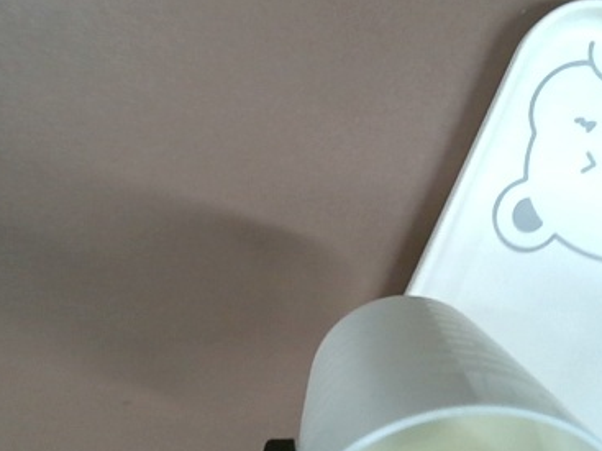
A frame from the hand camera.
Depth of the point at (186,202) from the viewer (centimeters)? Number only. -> 25.6
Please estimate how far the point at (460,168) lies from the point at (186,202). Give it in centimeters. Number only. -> 11.2
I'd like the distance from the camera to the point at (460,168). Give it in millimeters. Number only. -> 261
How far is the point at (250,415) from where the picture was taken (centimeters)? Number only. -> 27.3
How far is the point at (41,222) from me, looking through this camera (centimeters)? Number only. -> 25.3
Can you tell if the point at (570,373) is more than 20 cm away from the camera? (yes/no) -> yes
